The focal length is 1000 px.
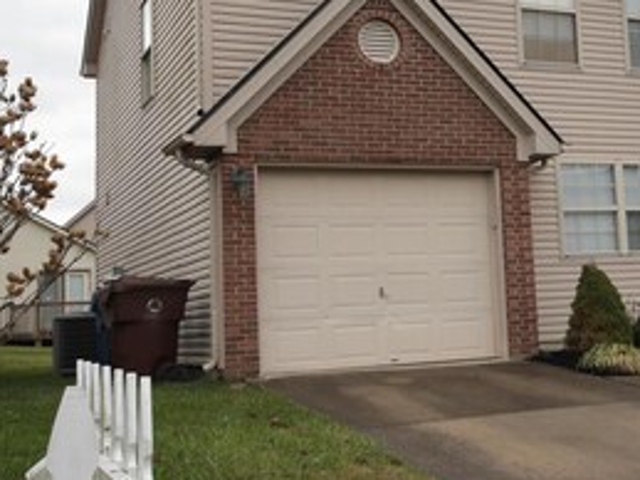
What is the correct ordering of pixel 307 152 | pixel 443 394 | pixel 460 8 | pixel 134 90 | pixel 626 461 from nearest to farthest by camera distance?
1. pixel 626 461
2. pixel 443 394
3. pixel 307 152
4. pixel 460 8
5. pixel 134 90

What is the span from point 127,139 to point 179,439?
416 inches

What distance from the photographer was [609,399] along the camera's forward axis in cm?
893

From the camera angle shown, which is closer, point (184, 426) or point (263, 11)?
point (184, 426)

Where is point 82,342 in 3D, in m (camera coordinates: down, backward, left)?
(1.38, -14.78, 3.19)

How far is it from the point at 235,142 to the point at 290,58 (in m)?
1.11

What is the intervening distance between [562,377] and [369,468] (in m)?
4.28

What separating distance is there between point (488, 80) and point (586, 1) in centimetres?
308

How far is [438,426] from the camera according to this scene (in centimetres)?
805

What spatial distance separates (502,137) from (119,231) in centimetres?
843

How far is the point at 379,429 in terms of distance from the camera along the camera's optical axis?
801 cm

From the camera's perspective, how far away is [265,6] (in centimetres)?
1259

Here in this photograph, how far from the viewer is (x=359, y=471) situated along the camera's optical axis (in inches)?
260

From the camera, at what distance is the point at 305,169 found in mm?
11544

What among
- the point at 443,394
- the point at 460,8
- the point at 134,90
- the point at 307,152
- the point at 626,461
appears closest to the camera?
the point at 626,461

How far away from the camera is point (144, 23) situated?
51.9 ft

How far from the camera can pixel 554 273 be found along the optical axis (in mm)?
13137

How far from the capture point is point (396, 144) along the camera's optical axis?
11.6m

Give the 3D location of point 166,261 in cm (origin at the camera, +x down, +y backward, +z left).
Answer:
(26, -1428, 203)

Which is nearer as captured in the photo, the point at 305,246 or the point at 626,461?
the point at 626,461

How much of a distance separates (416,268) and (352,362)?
1.32 metres

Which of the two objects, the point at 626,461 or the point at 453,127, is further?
the point at 453,127

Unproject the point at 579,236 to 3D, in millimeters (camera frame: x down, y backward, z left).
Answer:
(-35, -13402, -3548)
